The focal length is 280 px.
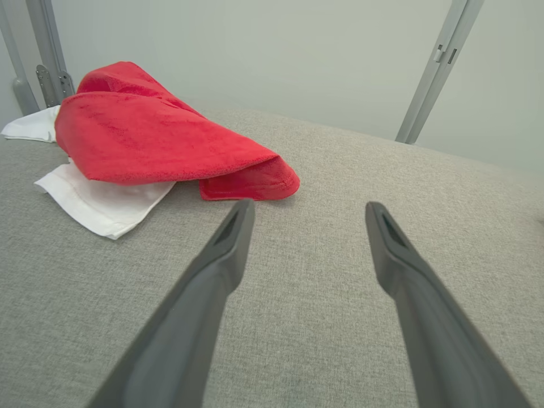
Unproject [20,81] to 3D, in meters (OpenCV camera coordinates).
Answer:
(-0.609, -0.297, 0.683)

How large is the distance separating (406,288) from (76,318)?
196 millimetres

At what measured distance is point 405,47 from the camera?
1.958 ft

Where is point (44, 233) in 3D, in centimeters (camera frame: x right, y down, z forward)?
(-17.0, 2.2, 21.8)

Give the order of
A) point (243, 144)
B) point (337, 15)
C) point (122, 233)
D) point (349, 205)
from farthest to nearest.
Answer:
point (337, 15) → point (349, 205) → point (243, 144) → point (122, 233)

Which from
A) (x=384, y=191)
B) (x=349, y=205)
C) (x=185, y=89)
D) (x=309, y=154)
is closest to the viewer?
(x=349, y=205)

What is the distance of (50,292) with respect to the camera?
0.615ft

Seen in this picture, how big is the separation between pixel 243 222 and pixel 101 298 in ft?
0.493

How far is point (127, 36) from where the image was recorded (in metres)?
0.690

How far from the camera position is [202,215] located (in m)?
0.244

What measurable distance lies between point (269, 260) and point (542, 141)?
2.976 ft

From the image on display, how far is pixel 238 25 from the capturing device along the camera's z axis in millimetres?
630

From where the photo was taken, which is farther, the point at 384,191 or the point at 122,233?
the point at 384,191

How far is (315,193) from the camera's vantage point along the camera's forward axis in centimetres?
28.4

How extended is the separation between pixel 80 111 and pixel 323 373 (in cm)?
25.9

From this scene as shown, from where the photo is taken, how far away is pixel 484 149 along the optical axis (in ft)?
2.362

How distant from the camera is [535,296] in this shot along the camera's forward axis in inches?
8.54

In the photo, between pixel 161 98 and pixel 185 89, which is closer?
pixel 161 98

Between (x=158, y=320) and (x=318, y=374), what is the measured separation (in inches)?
5.57

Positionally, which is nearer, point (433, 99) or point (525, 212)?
point (525, 212)

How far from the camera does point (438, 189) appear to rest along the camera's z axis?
322 mm

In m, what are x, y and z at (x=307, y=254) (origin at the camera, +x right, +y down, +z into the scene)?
(0.030, 0.041, 0.226)

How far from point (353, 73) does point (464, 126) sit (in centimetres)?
34.0
